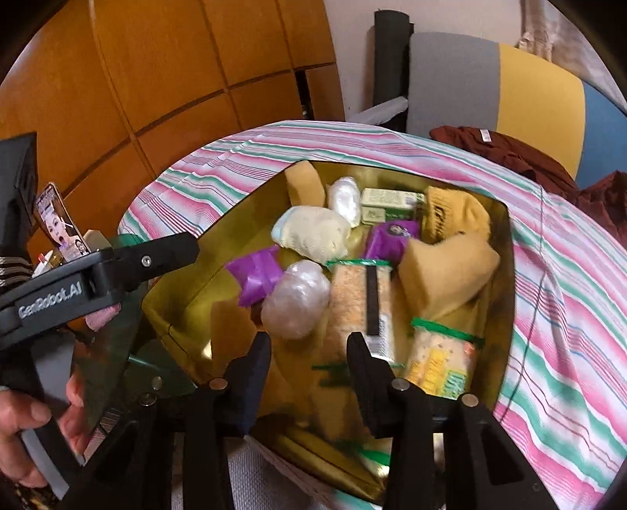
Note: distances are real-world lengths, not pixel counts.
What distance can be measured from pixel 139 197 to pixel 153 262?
62.3 cm

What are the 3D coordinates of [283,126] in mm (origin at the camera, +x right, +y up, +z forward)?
(-72, 432, 604)

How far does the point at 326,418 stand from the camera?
0.149m

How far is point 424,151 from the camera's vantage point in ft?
1.153

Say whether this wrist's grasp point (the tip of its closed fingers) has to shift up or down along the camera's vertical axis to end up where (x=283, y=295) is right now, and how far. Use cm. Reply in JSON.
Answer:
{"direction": "up", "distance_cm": 2.1}

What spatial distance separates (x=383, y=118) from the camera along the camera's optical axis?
0.639 m

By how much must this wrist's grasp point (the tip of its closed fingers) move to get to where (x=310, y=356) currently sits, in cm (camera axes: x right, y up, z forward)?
(0.1, -2.8, 5.2)

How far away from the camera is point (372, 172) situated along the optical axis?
261 mm

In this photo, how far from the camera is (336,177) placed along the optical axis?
0.953 feet

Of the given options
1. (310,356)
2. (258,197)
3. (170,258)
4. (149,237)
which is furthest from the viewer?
(149,237)

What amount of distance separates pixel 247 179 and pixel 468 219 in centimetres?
36.2

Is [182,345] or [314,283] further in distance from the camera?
[182,345]

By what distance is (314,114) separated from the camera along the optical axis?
1018mm

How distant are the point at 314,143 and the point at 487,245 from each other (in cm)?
42.2

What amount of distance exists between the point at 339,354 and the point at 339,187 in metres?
0.191

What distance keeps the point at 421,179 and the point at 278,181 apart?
177 millimetres

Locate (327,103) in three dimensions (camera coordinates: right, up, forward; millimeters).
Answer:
(103, 920, 1055)

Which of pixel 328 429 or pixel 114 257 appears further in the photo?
pixel 328 429

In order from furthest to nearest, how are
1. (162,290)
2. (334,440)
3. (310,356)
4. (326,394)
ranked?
(162,290), (310,356), (326,394), (334,440)

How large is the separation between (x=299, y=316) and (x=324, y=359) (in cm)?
3.4

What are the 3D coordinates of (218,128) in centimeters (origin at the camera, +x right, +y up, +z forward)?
(-32.5, 53.2, 71.8)

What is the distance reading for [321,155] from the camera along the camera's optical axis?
0.412 meters

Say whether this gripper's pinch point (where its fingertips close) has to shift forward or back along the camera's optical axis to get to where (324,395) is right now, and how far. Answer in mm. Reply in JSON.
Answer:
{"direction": "forward", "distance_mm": 31}

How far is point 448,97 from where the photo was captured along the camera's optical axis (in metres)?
0.608

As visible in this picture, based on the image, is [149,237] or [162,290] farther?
[149,237]

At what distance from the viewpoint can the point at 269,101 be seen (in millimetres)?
817

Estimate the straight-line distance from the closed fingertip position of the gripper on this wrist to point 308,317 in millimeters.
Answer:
38
